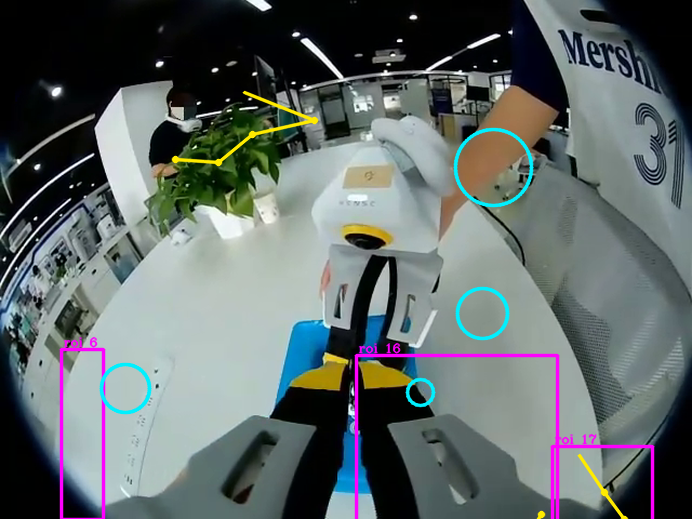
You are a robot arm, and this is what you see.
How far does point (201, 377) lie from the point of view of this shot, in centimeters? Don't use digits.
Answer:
Twenty-four centimetres.
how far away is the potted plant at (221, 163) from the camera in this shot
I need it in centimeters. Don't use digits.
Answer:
Thirty-nine centimetres.
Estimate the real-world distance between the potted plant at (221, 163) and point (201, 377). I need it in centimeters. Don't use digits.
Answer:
Forty centimetres.
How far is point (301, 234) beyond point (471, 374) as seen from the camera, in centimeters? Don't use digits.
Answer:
Thirty-two centimetres.
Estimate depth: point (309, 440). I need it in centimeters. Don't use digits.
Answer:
Five centimetres.
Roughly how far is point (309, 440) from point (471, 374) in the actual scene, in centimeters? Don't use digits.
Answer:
Twenty-two centimetres.
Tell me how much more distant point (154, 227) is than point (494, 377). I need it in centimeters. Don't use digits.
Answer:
One hundred eighty-two centimetres.
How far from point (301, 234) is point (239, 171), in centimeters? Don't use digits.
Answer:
Twenty-one centimetres.
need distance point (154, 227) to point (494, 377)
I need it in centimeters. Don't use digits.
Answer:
Three hundred sixteen centimetres.
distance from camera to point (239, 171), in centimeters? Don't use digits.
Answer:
Forty-six centimetres.
